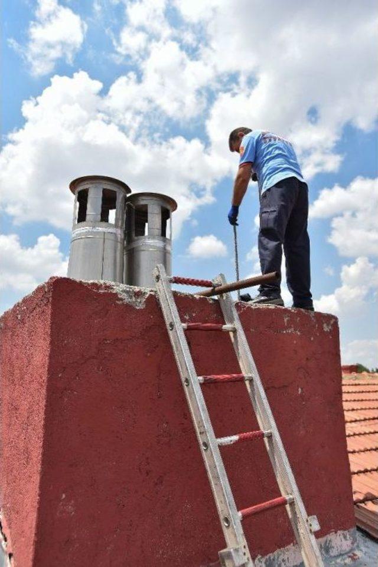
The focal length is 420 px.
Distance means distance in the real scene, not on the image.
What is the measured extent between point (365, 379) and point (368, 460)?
4.22 metres

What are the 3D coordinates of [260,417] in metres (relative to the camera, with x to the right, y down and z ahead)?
(0.34, 0.64, 2.01)

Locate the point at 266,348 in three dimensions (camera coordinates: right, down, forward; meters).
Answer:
(0.45, 0.37, 2.44)

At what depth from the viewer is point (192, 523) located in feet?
6.40

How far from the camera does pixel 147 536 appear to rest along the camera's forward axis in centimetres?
182

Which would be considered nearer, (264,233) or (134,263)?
(264,233)

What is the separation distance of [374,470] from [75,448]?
10.0 ft

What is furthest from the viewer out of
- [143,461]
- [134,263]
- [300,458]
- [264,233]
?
[134,263]

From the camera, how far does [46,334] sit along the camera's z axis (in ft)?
5.75

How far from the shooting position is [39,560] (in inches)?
61.9

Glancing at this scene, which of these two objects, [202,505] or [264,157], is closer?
[202,505]

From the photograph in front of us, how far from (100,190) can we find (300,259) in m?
1.94

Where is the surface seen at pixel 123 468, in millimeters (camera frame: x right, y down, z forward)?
(-283, 798, 1810)

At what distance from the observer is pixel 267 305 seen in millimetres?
2553

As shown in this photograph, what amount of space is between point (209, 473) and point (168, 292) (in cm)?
81

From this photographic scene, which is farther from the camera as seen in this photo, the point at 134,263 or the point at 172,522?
the point at 134,263

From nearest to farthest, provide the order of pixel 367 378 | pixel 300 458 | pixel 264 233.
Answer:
1. pixel 300 458
2. pixel 264 233
3. pixel 367 378

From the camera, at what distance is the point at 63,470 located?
5.47 feet

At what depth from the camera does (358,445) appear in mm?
4238

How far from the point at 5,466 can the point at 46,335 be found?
921 mm

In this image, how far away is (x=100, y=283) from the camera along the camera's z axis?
6.25 ft

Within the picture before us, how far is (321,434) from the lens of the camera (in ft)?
8.46

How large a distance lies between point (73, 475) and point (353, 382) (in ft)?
20.7
